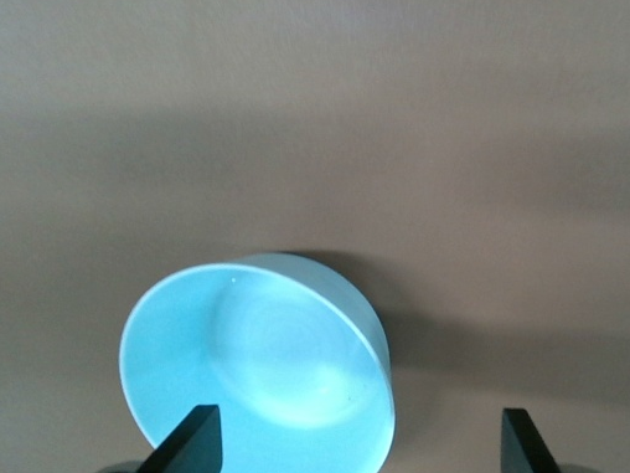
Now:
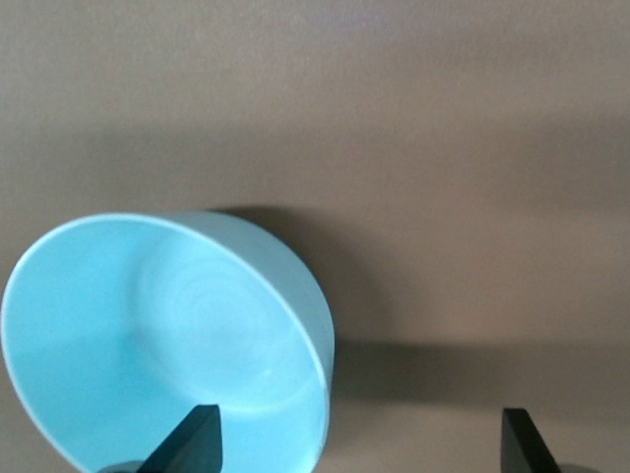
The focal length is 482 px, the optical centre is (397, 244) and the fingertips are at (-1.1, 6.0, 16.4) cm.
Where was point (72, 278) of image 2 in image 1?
[172, 317]
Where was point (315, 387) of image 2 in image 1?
[376, 394]
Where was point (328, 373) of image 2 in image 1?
[387, 379]
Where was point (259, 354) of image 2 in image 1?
[324, 369]
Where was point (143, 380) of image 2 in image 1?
[222, 397]
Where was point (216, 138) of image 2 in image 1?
[286, 187]
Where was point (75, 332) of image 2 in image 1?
[172, 360]
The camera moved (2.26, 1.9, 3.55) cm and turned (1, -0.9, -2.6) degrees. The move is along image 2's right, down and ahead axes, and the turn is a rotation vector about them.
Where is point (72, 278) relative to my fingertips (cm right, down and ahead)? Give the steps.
Same point in image 1: (172, 317)
Lens distortion: small
Corrected for the turn = (172, 317) rotated by (-1, 0.9, 2.6) degrees = (177, 315)
Disparity in x = 177 - 72 = 105 px
Pixels from centre = 177 - 397 = -220 px
Depth = (focal length * move right - pixels from centre * move ahead) / disparity = (482 * 2.26 - (-220) * 3.55) / 105 = (1089.32 - (-781)) / 105 = 1870.32 / 105 = 17.8 cm
Right of the camera: about -12.2 cm
Down from the camera: about 1.3 cm
Offset = (right, down, depth) - fingertips = (-12.2, 1.3, 17.8) - (-1.1, 6.0, 16.4) = (-11.1, -4.7, 1.4) cm
Between the fingers? no
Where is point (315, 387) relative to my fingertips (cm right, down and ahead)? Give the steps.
Same point in image 1: (376, 394)
Lens distortion: small
Corrected for the turn = (376, 394) rotated by (-1, 0.9, 2.6) degrees = (376, 402)
Disparity in x = 376 - 315 = 61 px
Pixels from centre = 376 - 397 = -21 px
Depth = (focal length * move right - pixels from centre * move ahead) / disparity = (482 * 2.26 - (-21) * 3.55) / 61 = (1089.32 - (-74.55)) / 61 = 1163.87 / 61 = 19.1 cm
Right of the camera = (x - centre x) * depth / focal length = (315 - 397) * 19.1 / 482 = -3.2 cm
Down from the camera = (y - centre y) * depth / focal length = (387 - 244) * 19.1 / 482 = 5.7 cm
Offset = (right, down, depth) - fingertips = (-3.2, 5.7, 19.1) - (-1.1, 6.0, 16.4) = (-2.1, -0.3, 2.7) cm
Between the fingers? no
